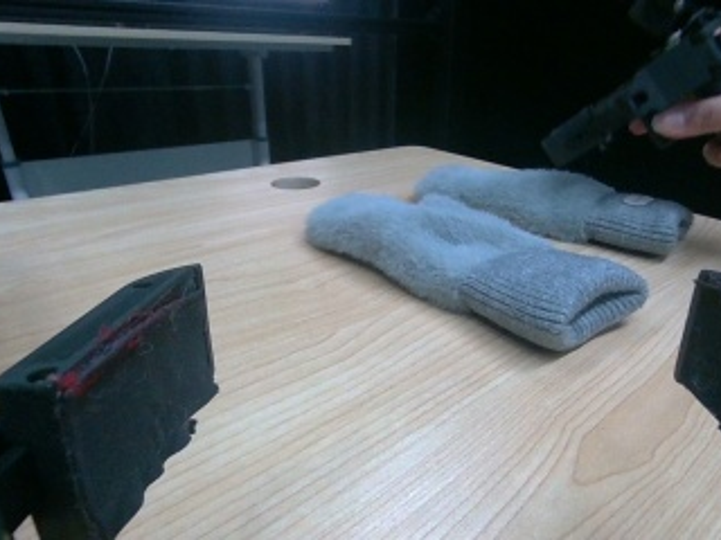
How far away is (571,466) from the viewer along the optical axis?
0.546 feet

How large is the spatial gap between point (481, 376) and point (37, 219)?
375mm

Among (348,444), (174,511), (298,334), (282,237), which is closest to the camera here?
(174,511)

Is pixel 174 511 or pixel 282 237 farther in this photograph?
pixel 282 237

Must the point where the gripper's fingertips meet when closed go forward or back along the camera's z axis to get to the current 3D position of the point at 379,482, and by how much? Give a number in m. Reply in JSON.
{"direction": "forward", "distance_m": 0.051}

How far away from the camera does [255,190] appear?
0.495 m

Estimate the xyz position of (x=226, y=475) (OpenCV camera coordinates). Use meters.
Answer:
(-0.045, 0.069, 0.168)

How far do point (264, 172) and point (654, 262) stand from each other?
0.403m

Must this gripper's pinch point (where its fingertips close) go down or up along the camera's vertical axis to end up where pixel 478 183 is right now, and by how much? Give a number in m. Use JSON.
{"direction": "up", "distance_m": 0.080}

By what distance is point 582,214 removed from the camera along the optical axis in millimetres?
357

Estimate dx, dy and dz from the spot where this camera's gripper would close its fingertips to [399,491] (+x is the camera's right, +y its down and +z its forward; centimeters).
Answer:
(-0.5, 6.6, 4.8)

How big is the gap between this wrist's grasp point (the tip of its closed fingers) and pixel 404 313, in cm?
15.7

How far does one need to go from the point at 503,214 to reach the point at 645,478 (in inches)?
10.10

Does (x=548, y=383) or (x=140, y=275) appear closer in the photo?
(x=548, y=383)

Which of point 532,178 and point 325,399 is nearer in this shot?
point 325,399

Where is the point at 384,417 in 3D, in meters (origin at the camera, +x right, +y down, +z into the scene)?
(0.010, 0.058, 0.193)

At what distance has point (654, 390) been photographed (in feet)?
0.669

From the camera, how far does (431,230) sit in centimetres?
30.2

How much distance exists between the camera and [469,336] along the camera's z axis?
0.247m

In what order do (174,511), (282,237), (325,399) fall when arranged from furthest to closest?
(282,237) > (325,399) > (174,511)

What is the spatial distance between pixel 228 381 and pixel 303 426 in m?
0.045

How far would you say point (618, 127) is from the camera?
32.1 centimetres

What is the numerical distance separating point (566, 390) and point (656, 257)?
0.638ft

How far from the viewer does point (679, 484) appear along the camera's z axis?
158 millimetres

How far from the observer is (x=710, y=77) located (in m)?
0.285

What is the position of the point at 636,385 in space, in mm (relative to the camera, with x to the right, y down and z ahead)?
(123, 52, 207)

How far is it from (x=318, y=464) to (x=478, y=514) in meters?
0.056
